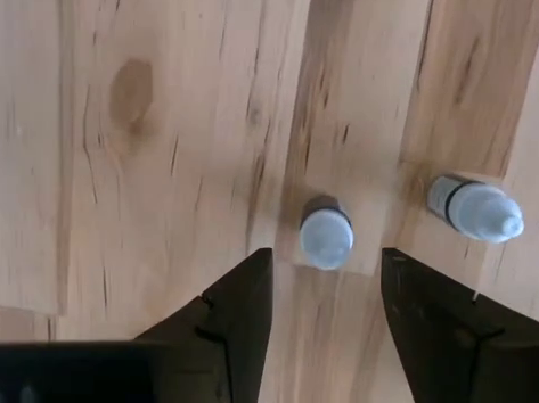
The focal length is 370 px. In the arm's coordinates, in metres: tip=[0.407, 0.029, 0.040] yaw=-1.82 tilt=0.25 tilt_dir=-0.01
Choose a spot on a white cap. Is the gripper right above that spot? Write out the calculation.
White cap: at (326, 230)
Going straight down, the gripper lands at: (327, 257)
Gap right in the image ≈ 0.000 m
Gap up in the image ≈ 0.007 m
Image right, in the arm's axes = (cos(yaw), sin(yaw)) = (cos(-1.82), sin(-1.82)) = (-0.247, -0.969)
Image up, in the arm's axes = (-sin(yaw), cos(yaw)) = (0.969, -0.247)
Move = gap right · image right + gap up · image up = 0.000 · (-0.247, -0.969) + 0.007 · (0.969, -0.247) = (0.007, -0.002) m
Target = tip + move = (0.407, 0.029) + (0.007, -0.002) = (0.414, 0.027) m
Distance to move = √(0.007² + (-0.002)²) = 0.007 m
Lined up (within 0.02 m)? 0.007 < 0.02, so yes
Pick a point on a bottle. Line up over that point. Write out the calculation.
Bottle: at (465, 202)
Going straight down, the gripper lands at: (327, 257)
Gap right in the image ≈ 0.046 m
Gap up in the image ≈ 0.016 m
Image right, in the arm's axes = (cos(yaw), sin(yaw)) = (cos(-1.82), sin(-1.82)) = (-0.247, -0.969)
Image up, in the arm's axes = (-sin(yaw), cos(yaw)) = (0.969, -0.247)
Move = gap right · image right + gap up · image up = 0.046 · (-0.247, -0.969) + 0.016 · (0.969, -0.247) = (0.004, -0.049) m
Target = tip + move = (0.407, 0.029) + (0.004, -0.049) = (0.411, -0.020) m
Distance to move = √(0.004² + (-0.049)²) = 0.049 m
Lined up already (within 0.02 m)? 0.049 ≥ 0.02, so no
